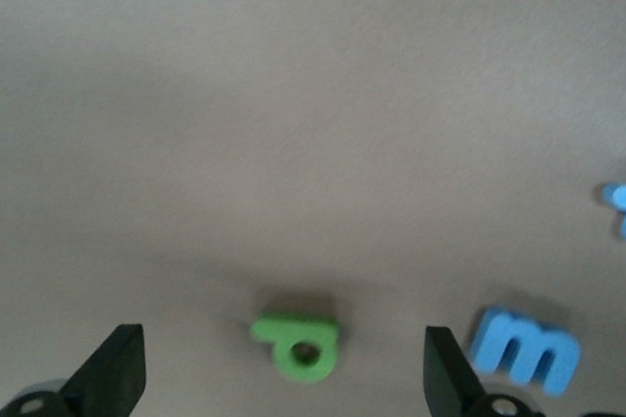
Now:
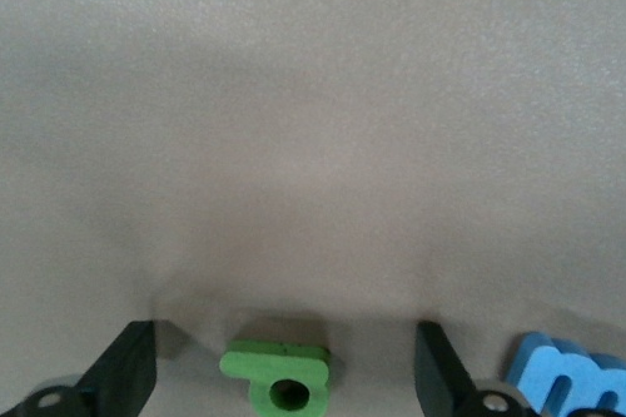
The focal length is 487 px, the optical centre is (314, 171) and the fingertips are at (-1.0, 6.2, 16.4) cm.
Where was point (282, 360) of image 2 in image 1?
[300, 327]
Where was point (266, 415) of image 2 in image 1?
[286, 371]
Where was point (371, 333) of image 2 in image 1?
[371, 305]
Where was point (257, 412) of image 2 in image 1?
[279, 369]
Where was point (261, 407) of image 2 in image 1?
[282, 365]
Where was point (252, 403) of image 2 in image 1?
[275, 362]
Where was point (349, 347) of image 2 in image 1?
[354, 316]
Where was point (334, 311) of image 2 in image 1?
[341, 287]
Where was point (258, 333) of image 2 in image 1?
[281, 305]
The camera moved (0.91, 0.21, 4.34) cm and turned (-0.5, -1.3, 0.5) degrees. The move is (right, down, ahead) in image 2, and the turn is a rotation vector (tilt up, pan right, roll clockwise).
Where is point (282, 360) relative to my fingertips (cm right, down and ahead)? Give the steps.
In image 1: (300, 327)
Lens distortion: small
Without the rotation = (300, 327) rotated by (0.5, 1.3, -0.5) degrees = (312, 322)
Disparity in y = 322 - 360 = -38 px
Pixels from centre = 322 - 171 = 151 px
Depth = (focal length * move down - pixels from centre * move ahead) / disparity = (487 * 0.21 - 151 * 4.34) / (-38) = (102.27 - 655.34) / (-38) = -553.07 / (-38) = 14.6 cm
Right of the camera = (x - centre x) * depth / focal length = (282 - 314) * 14.6 / 487 = -1.0 cm
Down from the camera = (y - centre y) * depth / focal length = (360 - 171) * 14.6 / 487 = 5.7 cm
From the fingertips = (right, down, depth) - fingertips = (-1.0, 5.7, 14.6) - (-1.0, 6.2, 16.4) = (0.0, -0.5, -1.8) cm
If I closed now, would that point be between the fingertips? yes
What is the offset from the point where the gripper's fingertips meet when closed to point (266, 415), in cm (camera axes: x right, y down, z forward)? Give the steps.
In image 1: (286, 371)
Lens distortion: small
Without the rotation = (286, 371) rotated by (0.5, 1.3, -0.5) degrees = (299, 366)
Disparity in y = 366 - 415 = -49 px
Pixels from centre = 366 - 171 = 195 px
Depth = (focal length * move down - pixels from centre * move ahead) / disparity = (487 * 0.21 - 195 * 4.34) / (-49) = (102.27 - 846.3) / (-49) = -744.03 / (-49) = 15.2 cm
Right of the camera = (x - centre x) * depth / focal length = (266 - 314) * 15.2 / 487 = -1.5 cm
Down from the camera = (y - centre y) * depth / focal length = (415 - 171) * 15.2 / 487 = 7.6 cm
From the fingertips = (right, down, depth) - fingertips = (-1.5, 7.6, 15.2) - (-1.0, 6.2, 16.4) = (-0.5, 1.4, -1.2) cm
If I closed now, would that point be between the fingertips? maybe
